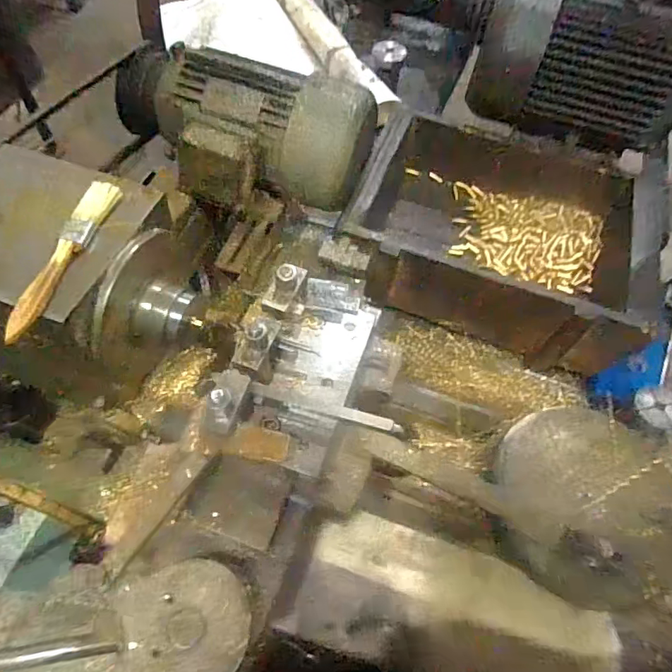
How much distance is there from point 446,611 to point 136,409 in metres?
0.391

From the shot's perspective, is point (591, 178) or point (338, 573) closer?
point (338, 573)

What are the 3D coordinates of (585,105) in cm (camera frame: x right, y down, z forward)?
(36.9, -34.1, 74.3)

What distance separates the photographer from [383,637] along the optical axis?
0.529m

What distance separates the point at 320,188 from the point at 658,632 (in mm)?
653

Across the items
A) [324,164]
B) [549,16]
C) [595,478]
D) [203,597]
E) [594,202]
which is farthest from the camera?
[594,202]

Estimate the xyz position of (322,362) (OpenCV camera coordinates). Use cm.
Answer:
(-1.3, 2.6, 48.3)

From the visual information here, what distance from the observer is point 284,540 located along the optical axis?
45.2 centimetres

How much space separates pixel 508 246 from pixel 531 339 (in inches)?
7.23

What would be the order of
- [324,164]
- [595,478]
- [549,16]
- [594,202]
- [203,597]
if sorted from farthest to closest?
[594,202], [549,16], [324,164], [595,478], [203,597]

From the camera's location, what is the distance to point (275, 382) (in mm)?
462

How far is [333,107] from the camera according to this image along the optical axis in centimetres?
61.5

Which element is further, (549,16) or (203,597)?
(549,16)

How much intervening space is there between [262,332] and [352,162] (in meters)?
0.331

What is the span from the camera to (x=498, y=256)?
0.774 metres

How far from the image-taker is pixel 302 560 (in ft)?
1.764

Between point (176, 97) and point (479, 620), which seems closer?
point (479, 620)

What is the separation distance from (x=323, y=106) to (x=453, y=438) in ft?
1.401

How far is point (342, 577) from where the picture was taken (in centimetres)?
53.3

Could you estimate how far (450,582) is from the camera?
1.750 feet

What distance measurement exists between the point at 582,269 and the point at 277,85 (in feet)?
1.698

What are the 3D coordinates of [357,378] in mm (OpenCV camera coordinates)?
(24, 48, 549)

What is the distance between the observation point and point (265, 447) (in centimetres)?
40.6
